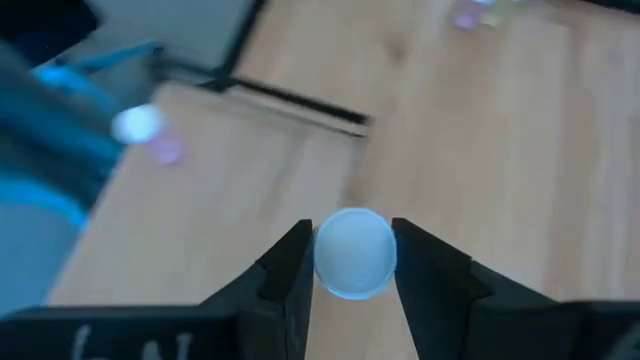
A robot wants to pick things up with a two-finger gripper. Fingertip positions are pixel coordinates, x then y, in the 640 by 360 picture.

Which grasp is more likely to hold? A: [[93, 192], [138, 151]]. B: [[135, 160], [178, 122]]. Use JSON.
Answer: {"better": "B", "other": "finger_hits_object"}

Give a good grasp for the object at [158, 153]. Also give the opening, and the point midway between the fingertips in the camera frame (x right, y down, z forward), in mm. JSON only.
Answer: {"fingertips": [[131, 162], [179, 118]], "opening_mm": 51, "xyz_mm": [-130, -29, 254]}

